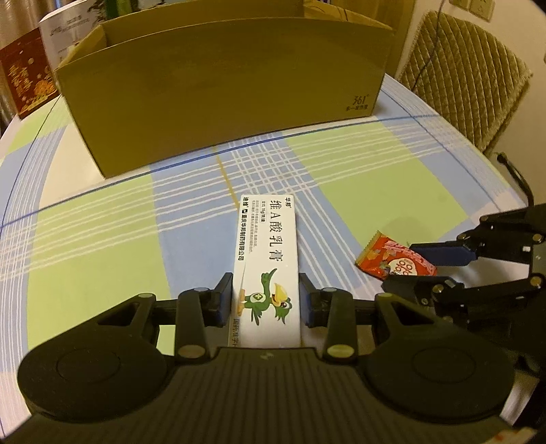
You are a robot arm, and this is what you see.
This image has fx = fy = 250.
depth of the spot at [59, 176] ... 228 millimeters
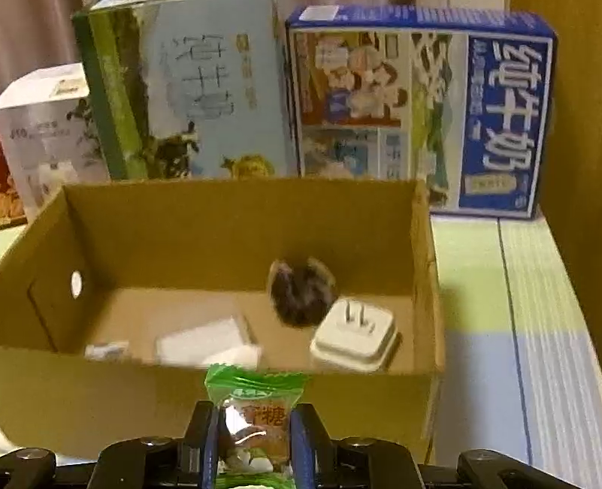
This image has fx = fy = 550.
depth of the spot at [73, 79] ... 595 millimeters
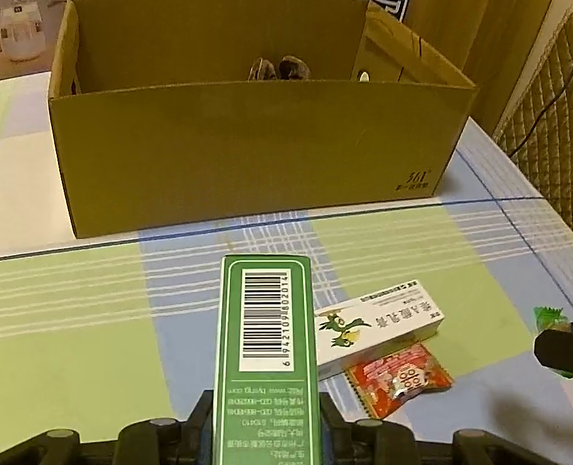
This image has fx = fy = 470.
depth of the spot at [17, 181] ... 390 millimeters
